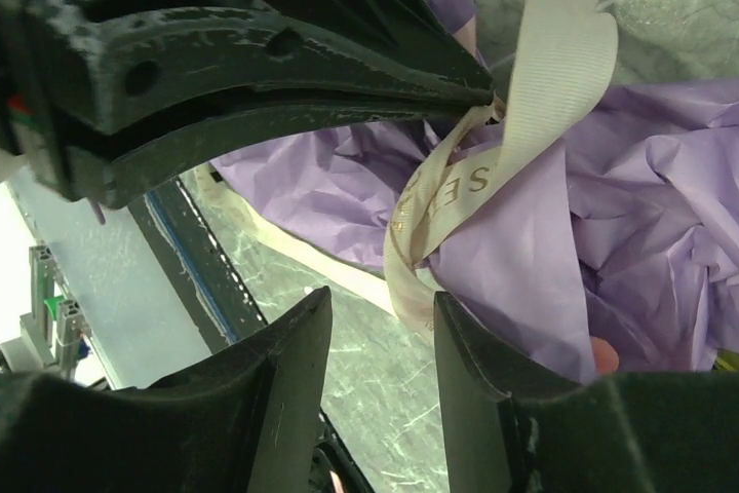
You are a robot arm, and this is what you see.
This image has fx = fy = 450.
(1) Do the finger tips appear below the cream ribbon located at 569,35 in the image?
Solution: yes
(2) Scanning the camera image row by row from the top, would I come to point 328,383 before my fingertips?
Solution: no
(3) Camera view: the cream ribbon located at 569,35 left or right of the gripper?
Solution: right
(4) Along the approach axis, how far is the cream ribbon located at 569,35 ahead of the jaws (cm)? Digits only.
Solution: 3.2
